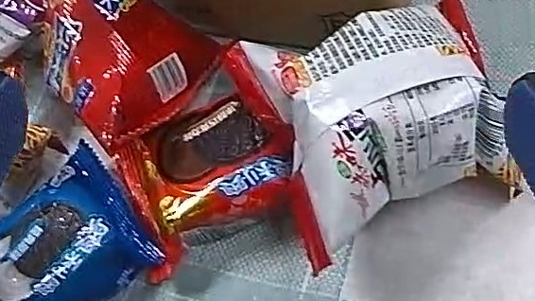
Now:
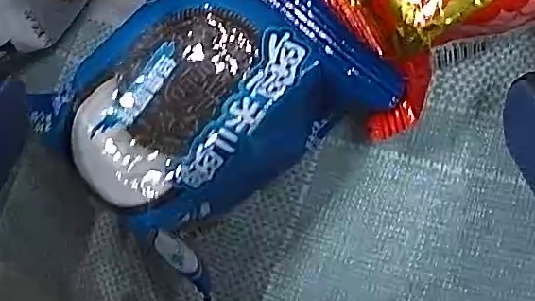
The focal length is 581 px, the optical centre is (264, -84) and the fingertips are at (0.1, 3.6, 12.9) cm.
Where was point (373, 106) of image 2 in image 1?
[151, 263]
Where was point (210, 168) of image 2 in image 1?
[52, 286]
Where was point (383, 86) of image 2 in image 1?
[154, 252]
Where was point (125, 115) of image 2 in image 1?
[13, 255]
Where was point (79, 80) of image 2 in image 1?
out of view
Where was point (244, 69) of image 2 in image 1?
[75, 236]
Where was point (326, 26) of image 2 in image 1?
[125, 215]
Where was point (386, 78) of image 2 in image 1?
[155, 246]
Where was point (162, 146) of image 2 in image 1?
[32, 274]
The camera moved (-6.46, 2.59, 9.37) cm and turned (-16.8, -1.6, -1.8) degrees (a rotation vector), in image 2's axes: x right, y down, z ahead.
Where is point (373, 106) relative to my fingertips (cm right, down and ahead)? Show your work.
In image 1: (151, 263)
Lens distortion: too large to triangulate
Depth ≈ 12.2 cm
Right of the camera ≈ 2.4 cm
Down from the camera ≈ 4.2 cm
From the fingertips = (right, down, depth) − fingertips = (2.4, 4.2, 12.2) − (0.1, 3.6, 12.9) = (2.3, 0.6, -0.7) cm
Between the fingers? maybe
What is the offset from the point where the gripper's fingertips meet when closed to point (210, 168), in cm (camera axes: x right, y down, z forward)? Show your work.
In image 1: (52, 286)
Lens distortion: too large to triangulate
Depth ≈ 11.0 cm
Right of the camera ≈ -1.1 cm
Down from the camera ≈ 5.1 cm
From the fingertips = (right, down, depth) − fingertips = (-1.1, 5.1, 11.0) − (0.1, 3.6, 12.9) = (-1.2, 1.5, -1.9) cm
Between the fingers? yes
